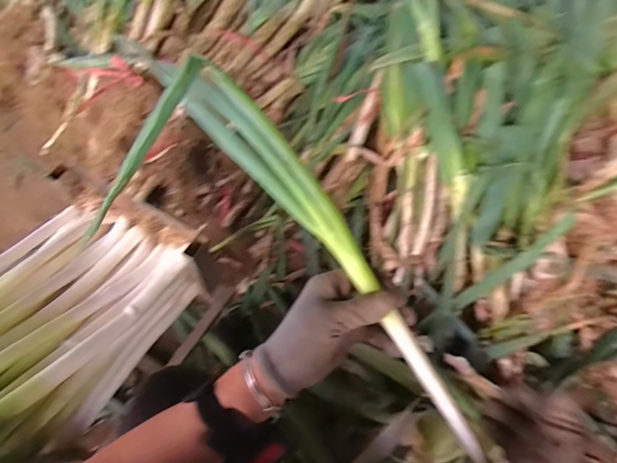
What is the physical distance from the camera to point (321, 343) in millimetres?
305

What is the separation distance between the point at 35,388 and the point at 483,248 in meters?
0.680

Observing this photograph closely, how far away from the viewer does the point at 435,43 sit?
0.692 m

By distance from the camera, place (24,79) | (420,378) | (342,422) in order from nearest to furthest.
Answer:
(420,378)
(342,422)
(24,79)

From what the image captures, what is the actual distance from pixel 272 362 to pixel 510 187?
0.544m

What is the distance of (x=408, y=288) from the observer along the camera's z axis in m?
0.743

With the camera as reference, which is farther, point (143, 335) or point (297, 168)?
point (143, 335)

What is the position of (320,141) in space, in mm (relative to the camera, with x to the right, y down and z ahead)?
(29, -198, 856)

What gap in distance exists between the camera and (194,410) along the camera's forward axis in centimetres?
31.7

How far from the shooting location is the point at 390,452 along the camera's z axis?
517mm

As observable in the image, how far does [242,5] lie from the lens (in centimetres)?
92.5

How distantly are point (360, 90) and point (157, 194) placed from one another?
0.556 m

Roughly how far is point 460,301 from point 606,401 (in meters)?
0.364

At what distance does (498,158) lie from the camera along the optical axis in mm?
655

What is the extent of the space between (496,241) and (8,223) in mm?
1153

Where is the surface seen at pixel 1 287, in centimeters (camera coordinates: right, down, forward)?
(-44.3, 8.3, 55.3)

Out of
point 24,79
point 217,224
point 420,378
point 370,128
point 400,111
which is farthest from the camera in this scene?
point 24,79

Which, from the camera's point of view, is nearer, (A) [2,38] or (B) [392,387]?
(B) [392,387]

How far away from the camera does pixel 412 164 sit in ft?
2.427

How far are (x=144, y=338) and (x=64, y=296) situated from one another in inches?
5.24

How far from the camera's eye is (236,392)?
316 millimetres

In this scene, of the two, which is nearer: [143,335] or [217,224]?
[143,335]

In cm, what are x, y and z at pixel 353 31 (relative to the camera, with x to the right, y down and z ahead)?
(11.1, -48.0, 93.8)
